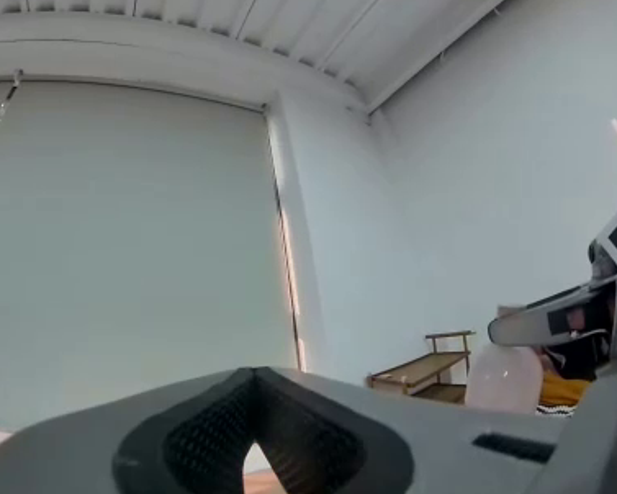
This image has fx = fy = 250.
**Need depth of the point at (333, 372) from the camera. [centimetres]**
120.1 centimetres.

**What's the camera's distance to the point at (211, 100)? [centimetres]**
148.1 centimetres or so.

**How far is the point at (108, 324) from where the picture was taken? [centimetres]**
Roughly 80.7 centimetres.

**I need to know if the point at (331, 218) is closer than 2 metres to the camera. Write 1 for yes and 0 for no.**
1

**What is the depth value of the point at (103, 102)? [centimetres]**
It's 100.9 centimetres away.

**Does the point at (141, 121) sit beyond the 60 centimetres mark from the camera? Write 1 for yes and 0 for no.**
1

